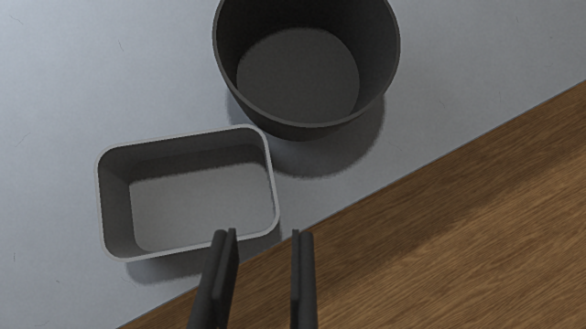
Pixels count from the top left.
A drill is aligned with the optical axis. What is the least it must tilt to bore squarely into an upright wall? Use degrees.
~79 deg.
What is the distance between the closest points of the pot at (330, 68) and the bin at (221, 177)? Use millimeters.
~9 mm.
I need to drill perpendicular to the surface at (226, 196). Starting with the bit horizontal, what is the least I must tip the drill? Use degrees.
~90 deg.
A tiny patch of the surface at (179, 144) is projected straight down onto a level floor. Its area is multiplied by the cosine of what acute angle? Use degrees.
~90 deg.
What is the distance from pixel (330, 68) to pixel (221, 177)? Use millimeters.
~211 mm.
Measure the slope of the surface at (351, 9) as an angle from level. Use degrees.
~83 deg.
